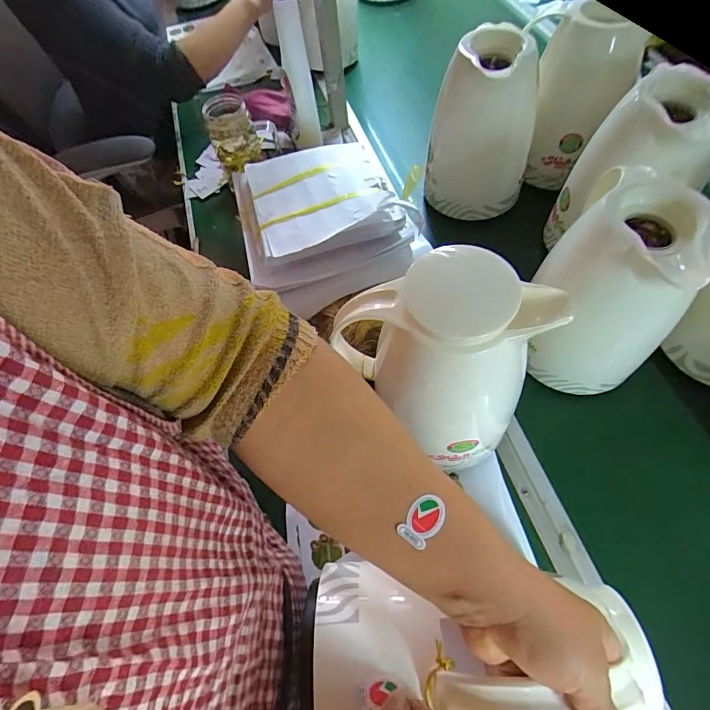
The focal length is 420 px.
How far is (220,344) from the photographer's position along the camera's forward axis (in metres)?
0.24

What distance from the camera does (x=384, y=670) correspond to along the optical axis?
0.29 meters

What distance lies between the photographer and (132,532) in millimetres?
180

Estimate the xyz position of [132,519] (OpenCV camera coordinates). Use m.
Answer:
(-0.096, 0.071, 0.181)

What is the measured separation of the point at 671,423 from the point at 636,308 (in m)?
0.25

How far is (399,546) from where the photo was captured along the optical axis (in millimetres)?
242

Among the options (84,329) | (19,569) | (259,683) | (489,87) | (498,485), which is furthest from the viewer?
(489,87)

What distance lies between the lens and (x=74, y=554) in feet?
0.51

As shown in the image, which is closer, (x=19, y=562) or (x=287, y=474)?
(x=19, y=562)

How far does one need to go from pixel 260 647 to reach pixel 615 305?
0.44 meters

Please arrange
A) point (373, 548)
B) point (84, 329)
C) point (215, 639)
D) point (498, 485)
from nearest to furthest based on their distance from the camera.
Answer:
point (84, 329)
point (215, 639)
point (373, 548)
point (498, 485)

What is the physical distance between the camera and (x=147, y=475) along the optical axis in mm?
197

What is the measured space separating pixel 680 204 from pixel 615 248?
0.256ft

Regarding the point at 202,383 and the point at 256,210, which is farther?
the point at 256,210

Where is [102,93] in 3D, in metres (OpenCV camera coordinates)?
(-0.560, -0.581, 0.928)

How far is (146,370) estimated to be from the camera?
21.4 cm

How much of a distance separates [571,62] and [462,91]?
18.0 cm

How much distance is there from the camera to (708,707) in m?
0.48

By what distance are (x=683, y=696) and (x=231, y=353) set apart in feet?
2.19

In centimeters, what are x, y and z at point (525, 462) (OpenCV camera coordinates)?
(20.1, 12.6, 49.2)

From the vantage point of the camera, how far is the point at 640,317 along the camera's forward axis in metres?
0.42

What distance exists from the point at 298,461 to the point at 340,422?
3.4 cm

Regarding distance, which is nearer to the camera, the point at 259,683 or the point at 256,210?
the point at 259,683
